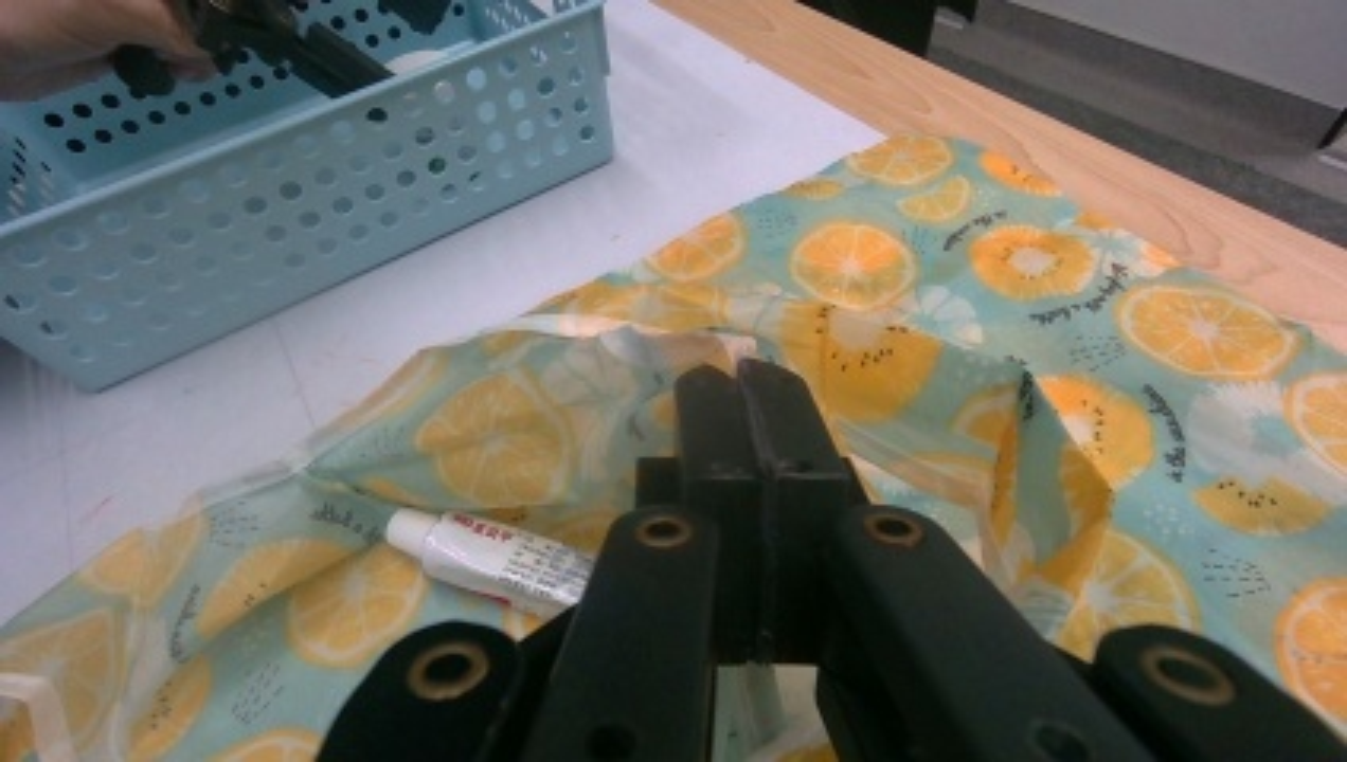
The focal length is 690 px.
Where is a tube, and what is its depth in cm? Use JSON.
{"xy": [494, 557], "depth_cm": 20.7}
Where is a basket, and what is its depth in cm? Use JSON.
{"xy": [322, 144], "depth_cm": 27.5}
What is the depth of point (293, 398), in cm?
28.6
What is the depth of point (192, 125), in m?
0.414
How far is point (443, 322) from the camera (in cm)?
30.4
